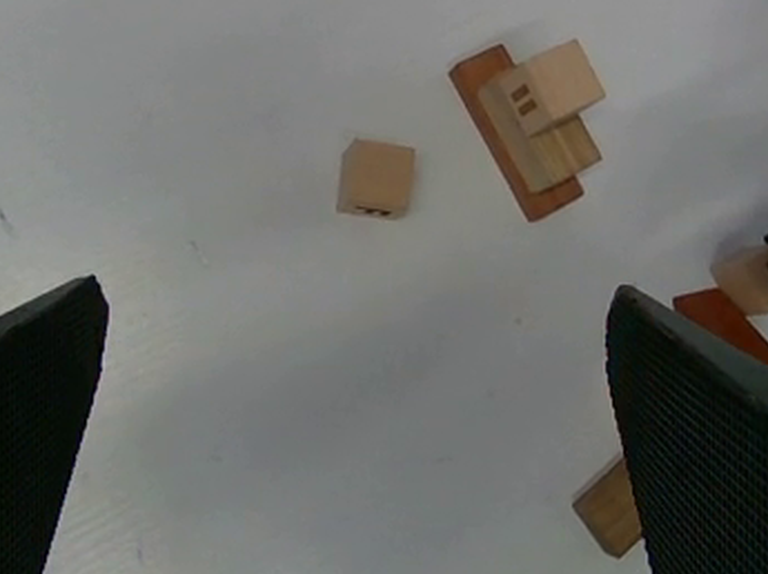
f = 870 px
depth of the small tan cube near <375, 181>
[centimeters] About 40.6 centimeters
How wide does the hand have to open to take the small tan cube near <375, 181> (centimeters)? About 3.3 centimeters
